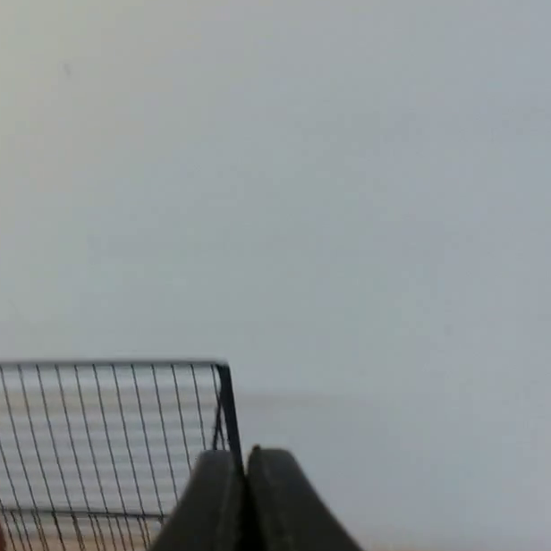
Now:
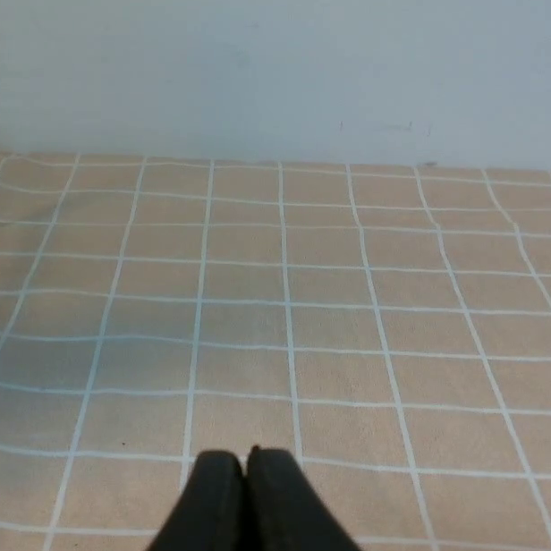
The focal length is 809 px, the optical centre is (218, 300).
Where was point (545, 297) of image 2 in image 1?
out of view
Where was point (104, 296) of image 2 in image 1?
out of view
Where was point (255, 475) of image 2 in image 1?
on the gripper
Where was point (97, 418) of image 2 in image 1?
out of view
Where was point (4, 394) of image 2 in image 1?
out of view
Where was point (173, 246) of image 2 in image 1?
out of view
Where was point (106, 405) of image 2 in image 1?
out of view
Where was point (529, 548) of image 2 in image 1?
out of view
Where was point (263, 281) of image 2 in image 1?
out of view
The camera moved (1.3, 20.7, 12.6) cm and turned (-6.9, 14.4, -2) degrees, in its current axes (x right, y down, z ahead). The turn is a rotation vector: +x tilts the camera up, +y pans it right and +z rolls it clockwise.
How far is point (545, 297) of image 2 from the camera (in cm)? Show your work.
Match in image 1: out of view, so can't triangulate
Depth by eye ≈ 46.5 cm
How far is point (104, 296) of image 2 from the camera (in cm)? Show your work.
Match in image 1: out of view, so can't triangulate
Depth by eye ≈ 45.5 cm
